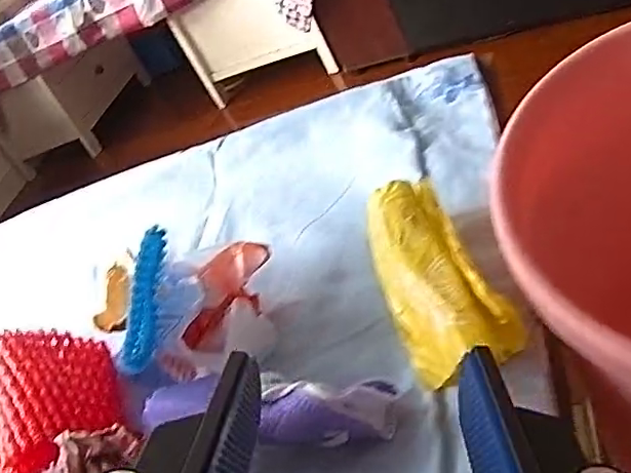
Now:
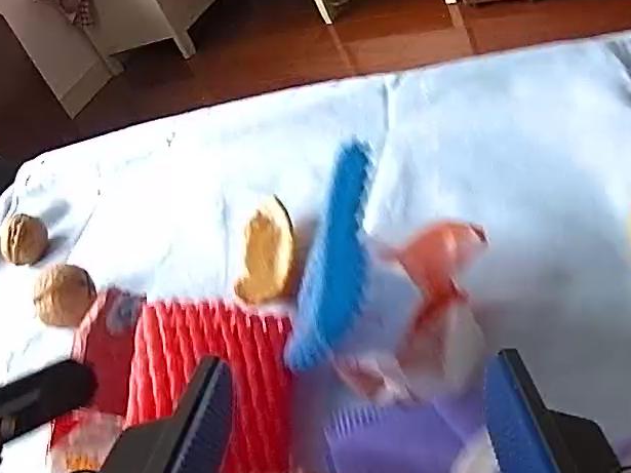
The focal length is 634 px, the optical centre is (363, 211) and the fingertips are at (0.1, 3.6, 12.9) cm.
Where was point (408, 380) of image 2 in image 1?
[207, 363]
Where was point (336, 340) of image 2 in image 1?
[153, 343]
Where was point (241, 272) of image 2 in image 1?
[101, 309]
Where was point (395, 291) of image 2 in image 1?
[190, 299]
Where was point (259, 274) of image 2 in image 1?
[116, 309]
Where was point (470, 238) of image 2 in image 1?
[257, 253]
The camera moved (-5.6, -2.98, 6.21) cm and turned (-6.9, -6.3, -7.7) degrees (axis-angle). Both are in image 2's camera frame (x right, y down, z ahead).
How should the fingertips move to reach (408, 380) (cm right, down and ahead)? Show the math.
Match in image 1: (207, 363)
Lens distortion: too large to triangulate
Depth by eye ≈ 18.3 cm
Right of the camera = (x - centre x) × depth / focal length = (408 - 363) × 18.3 / 634 = 1.3 cm
Down from the camera = (y - centre y) × depth / focal length = (380 - 211) × 18.3 / 634 = 4.9 cm
From the fingertips = (right, down, depth) - fingertips = (1.3, 4.9, 18.3) - (0.1, 3.6, 12.9) = (1.2, 1.3, 5.4) cm
Between the fingers? no
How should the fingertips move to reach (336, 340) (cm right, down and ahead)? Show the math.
Match in image 1: (153, 343)
Lens distortion: too large to triangulate
Depth by eye ≈ 18.6 cm
Right of the camera = (x - centre x) × depth / focal length = (336 - 363) × 18.6 / 634 = -0.8 cm
Down from the camera = (y - centre y) × depth / focal length = (340 - 211) × 18.6 / 634 = 3.8 cm
From the fingertips = (right, down, depth) - fingertips = (-0.8, 3.8, 18.6) - (0.1, 3.6, 12.9) = (-0.9, 0.2, 5.7) cm
Between the fingers? no
